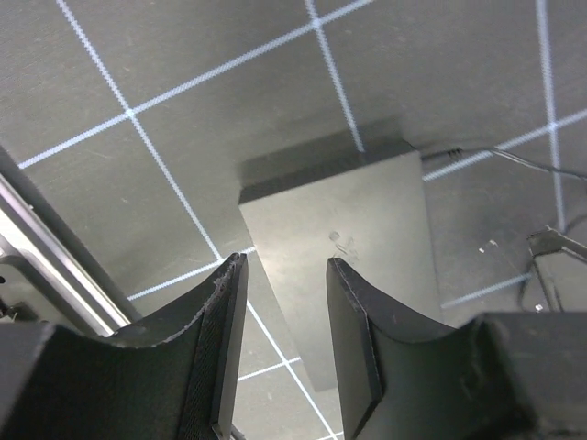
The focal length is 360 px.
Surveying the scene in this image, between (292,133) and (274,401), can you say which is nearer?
(292,133)

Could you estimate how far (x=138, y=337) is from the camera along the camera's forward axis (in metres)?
0.067

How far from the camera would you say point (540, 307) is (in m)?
0.268

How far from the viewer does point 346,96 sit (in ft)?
0.641

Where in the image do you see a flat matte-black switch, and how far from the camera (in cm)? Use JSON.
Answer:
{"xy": [358, 229], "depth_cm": 20.6}

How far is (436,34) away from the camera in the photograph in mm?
185

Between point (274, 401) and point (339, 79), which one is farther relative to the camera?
point (274, 401)

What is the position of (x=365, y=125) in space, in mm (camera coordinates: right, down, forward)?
(40, -55, 202)

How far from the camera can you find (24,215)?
0.697ft

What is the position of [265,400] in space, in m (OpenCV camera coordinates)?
(-0.024, 0.147, 0.296)

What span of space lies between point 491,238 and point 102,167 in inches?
9.75

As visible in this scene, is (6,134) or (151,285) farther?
(151,285)

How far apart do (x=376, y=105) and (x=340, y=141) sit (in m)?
0.027

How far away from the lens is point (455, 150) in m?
0.212

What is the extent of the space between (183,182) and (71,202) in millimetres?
69

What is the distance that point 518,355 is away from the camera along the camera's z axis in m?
0.032

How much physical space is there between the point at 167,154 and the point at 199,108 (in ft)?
0.106

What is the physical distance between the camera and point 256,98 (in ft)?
0.633
